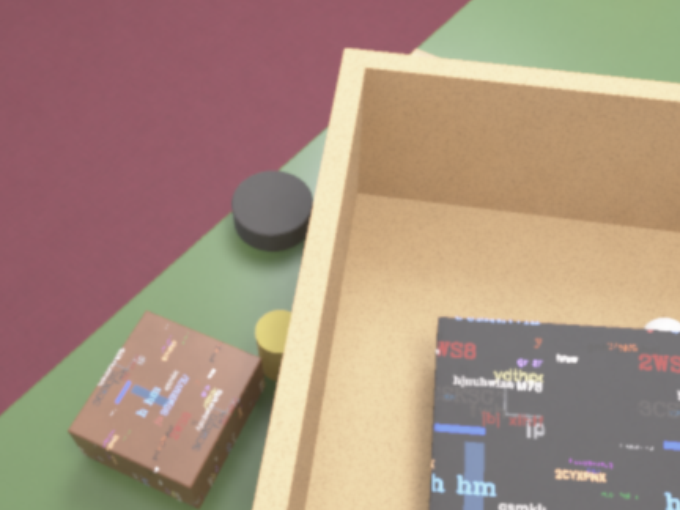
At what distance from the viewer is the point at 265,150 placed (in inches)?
55.59

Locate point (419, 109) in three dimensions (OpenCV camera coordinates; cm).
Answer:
(4.7, -8.7, 49.9)

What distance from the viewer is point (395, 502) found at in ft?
1.497

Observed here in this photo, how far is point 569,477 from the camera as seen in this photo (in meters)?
0.425

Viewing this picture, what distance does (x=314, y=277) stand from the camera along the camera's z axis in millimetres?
398

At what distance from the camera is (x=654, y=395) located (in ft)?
1.453

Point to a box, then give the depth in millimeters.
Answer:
(170, 408), 446 millimeters

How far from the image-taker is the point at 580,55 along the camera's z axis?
25.90 inches

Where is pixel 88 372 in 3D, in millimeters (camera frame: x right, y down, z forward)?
(-152, 71, 499)

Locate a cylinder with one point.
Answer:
(273, 211)

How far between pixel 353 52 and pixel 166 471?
0.838 feet

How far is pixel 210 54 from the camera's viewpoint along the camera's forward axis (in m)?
1.538

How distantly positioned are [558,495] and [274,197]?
255 mm

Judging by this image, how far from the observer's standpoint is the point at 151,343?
46.8 centimetres

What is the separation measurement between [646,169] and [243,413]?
0.284m
